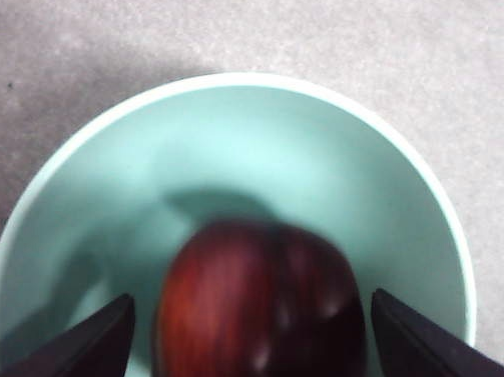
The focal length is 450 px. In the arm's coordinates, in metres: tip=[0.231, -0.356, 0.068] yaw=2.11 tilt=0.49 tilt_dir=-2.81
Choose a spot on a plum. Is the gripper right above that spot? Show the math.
Plum: pixel (258, 336)
Going straight down, the gripper lands at: (258, 304)
Gap right in the picture ≈ -0.002 m
Gap up in the picture ≈ -0.005 m
Picture right, in the arm's axes = (cos(yaw), sin(yaw)) = (cos(2.11), sin(2.11)) = (-0.513, 0.858)
Picture up, in the arm's axes = (-sin(yaw), cos(yaw)) = (-0.858, -0.513)
Move = gap right × picture right + gap up × picture up = -0.002 × (-0.513, 0.858) + (-0.005) × (-0.858, -0.513) = (0.005, 0.001) m
New position = tip + move = (0.231, -0.356) + (0.005, 0.001) = (0.236, -0.355) m
Distance to move = √(0.005² + 0.001²) = 0.005 m
Lined up (within 0.02 m)? 0.005 < 0.02, so yes
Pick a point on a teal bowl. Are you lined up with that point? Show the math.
Teal bowl: pixel (226, 124)
Going straight down, the gripper lands at: (258, 304)
Gap right in the picture ≈ -0.007 m
Gap up in the picture ≈ 0.052 m
Picture right, in the arm's axes = (cos(yaw), sin(yaw)) = (cos(2.11), sin(2.11)) = (-0.513, 0.858)
Picture up, in the arm's axes = (-sin(yaw), cos(yaw)) = (-0.858, -0.513)
Move = gap right × picture right + gap up × picture up = -0.007 × (-0.513, 0.858) + 0.052 × (-0.858, -0.513) = (-0.041, -0.033) m
New position = tip + move = (0.231, -0.356) + (-0.041, -0.033) = (0.190, -0.389) m
Distance to move = √((-0.041)² + (-0.033)²) = 0.053 m
Lined up (within 0.02 m)? 0.053 ≥ 0.02, so no
